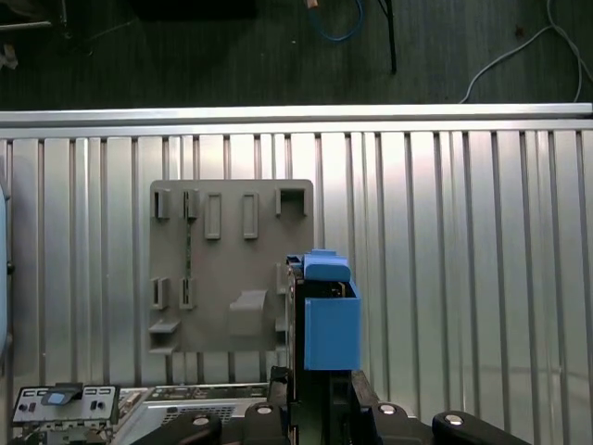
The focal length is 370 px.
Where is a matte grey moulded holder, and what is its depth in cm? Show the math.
Location: (223, 235)
Opposite edges: (230, 180), (230, 350)
Span in pixels = 350 - 180 = 170 px
Actual span ~ 21.5 cm
Distance from the camera = focal length * actual span / span in pixels = 370 * 21.5 / 170 = 46.8 cm
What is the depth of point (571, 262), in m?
0.49
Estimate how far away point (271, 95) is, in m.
1.30
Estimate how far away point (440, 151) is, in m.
0.49
